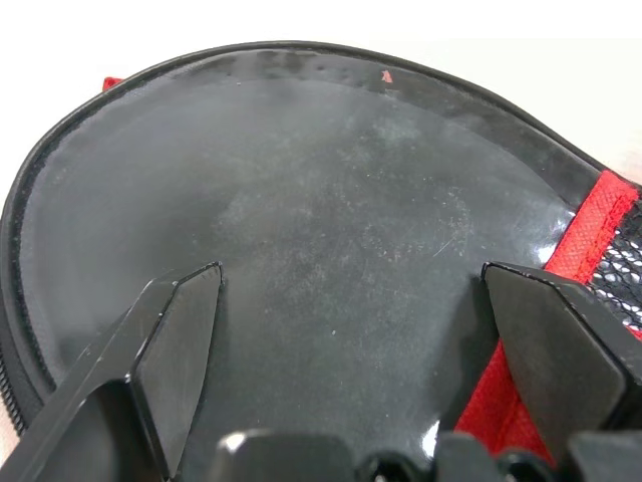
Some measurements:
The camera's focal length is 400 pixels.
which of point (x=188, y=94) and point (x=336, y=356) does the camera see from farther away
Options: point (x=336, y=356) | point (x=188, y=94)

point (x=188, y=94)

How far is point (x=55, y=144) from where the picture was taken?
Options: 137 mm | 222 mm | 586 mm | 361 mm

137 mm

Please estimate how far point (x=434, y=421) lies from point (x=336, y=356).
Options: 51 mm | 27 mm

27 mm

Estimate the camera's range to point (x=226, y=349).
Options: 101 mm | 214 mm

101 mm

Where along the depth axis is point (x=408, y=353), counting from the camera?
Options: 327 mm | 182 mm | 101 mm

101 mm

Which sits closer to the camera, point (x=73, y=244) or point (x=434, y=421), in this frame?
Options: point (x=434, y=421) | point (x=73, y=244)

point (x=434, y=421)

